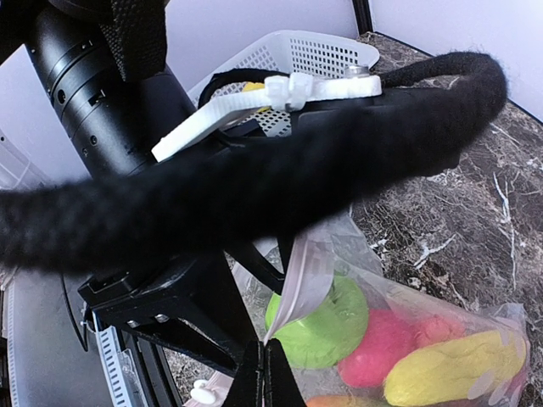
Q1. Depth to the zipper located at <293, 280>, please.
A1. Estimated at 11.9 centimeters.

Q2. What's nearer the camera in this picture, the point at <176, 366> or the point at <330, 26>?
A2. The point at <176, 366> is closer to the camera.

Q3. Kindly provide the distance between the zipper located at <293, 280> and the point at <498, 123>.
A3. roughly 47.7 centimeters

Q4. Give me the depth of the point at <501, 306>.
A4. That's 24.0 centimeters.

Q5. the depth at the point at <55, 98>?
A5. It's 9.5 centimeters away.

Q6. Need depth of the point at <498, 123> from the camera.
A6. Estimated at 36.0 centimeters.

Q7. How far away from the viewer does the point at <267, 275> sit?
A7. Approximately 16.9 centimeters.

